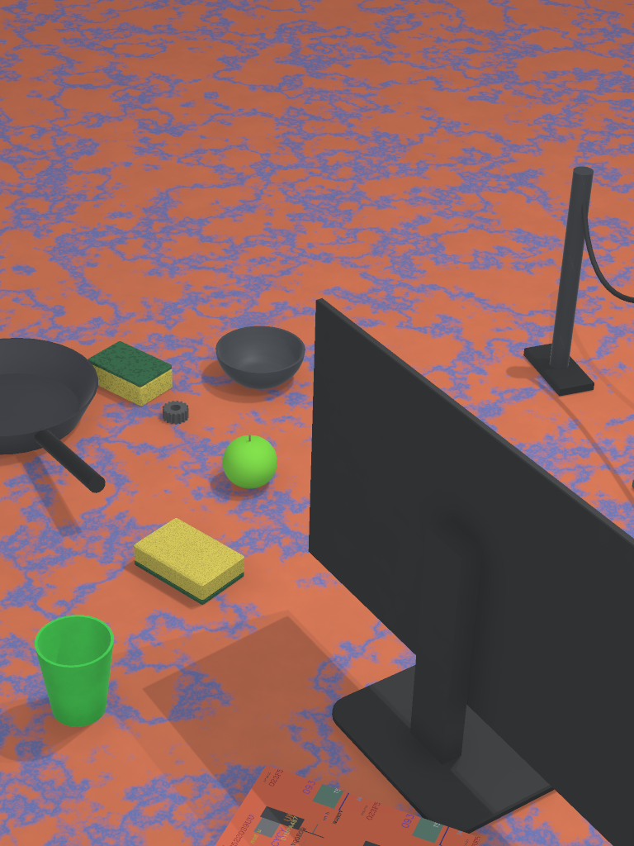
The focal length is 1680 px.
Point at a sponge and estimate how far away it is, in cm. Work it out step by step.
Position in the image: (132, 373)
Edge pixels: (93, 356), (166, 390)
Size in the image = sqrt((166 - 93)^2 + (390 - 356)^2) = 81 px
Actual size: about 11.1 cm
Distance = focal length * actual size / size in the image = 1680 * 11.1 / 81 = 230.2 cm
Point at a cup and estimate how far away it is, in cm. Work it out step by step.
Position in the image: (76, 683)
Edge pixels: (67, 616), (95, 721)
Size in the image = sqrt((95 - 67)^2 + (721 - 616)^2) = 109 px
Actual size: about 11.5 cm
Distance = focal length * actual size / size in the image = 1680 * 11.5 / 109 = 177.2 cm
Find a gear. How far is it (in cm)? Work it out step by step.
Position in the image: (175, 412)
Edge pixels: (163, 412), (188, 412)
Size in the image = 188 - 163 = 25 px
Actual size: about 3.4 cm
Distance = focal length * actual size / size in the image = 1680 * 3.4 / 25 = 228.5 cm
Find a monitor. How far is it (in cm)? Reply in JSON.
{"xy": [471, 599], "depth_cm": 160.6}
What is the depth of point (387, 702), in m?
1.790
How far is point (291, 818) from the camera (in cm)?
163.5
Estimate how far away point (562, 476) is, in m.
2.158
